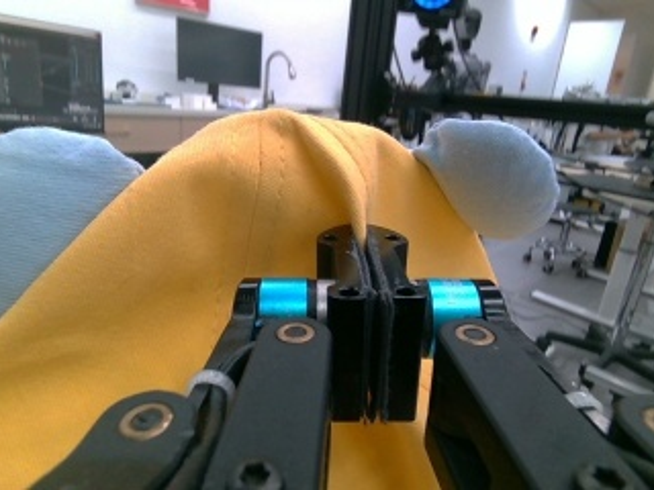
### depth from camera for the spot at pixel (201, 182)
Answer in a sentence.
The spot at pixel (201, 182) has a depth from the camera of 12.0cm.

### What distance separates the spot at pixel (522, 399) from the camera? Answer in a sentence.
The spot at pixel (522, 399) appears at a camera distance of 5.9cm.

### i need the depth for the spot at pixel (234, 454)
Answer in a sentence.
In camera coordinates, the spot at pixel (234, 454) has a depth of 4.8cm.

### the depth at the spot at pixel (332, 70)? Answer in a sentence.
The distance between the lens and the spot at pixel (332, 70) is 358.1cm.

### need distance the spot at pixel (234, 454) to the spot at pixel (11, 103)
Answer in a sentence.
A string stretched from the spot at pixel (234, 454) to the spot at pixel (11, 103) would measure 163.6cm.

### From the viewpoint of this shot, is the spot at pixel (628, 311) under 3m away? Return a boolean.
True

